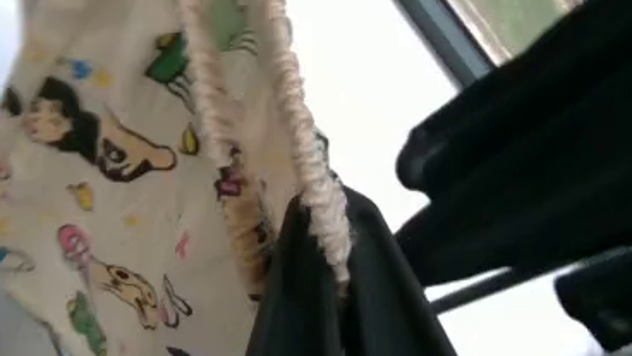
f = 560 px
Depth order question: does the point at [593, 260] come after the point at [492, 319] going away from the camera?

No.

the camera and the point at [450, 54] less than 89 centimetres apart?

No.

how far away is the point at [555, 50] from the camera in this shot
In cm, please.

Roughly 77.2 centimetres.

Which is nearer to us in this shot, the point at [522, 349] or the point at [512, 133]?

The point at [512, 133].

